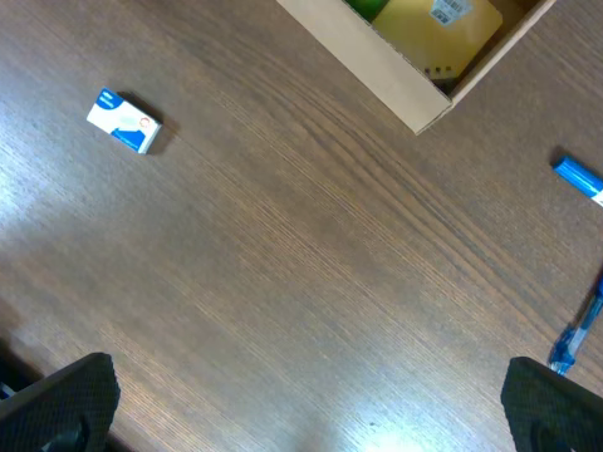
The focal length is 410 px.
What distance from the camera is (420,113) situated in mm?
287

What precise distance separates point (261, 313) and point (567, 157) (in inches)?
10.99

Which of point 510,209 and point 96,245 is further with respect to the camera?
point 96,245

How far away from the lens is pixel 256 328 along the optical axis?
35.2 cm

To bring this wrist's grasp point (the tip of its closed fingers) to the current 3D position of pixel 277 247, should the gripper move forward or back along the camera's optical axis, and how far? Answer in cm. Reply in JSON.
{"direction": "forward", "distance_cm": 25.2}

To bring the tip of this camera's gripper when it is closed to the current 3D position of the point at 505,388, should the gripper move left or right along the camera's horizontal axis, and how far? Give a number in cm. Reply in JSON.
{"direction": "right", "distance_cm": 4.6}

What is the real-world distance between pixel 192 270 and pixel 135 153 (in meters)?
0.111

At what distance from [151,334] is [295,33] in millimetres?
286

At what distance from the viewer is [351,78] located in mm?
335

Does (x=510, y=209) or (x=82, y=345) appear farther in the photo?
(x=82, y=345)

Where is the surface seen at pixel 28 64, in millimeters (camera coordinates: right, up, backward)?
(-235, 139, -353)

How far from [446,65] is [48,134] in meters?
0.338

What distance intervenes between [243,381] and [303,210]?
158 mm

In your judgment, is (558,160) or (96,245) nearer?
(558,160)

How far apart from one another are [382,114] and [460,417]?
266mm

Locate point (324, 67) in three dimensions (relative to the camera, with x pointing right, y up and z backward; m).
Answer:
(0.019, 0.131, -0.335)

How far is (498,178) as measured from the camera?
0.331 meters

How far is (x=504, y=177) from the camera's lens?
1.085ft

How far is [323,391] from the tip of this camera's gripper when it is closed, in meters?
0.279

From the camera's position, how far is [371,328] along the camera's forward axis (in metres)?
0.346

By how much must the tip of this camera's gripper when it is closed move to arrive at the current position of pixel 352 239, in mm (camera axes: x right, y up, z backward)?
(41, 24, -247)

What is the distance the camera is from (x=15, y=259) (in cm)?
36.4

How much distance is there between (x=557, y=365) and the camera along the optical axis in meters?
0.332

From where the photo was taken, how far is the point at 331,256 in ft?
1.130

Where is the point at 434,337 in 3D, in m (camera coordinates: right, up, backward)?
(0.113, -0.094, -0.342)
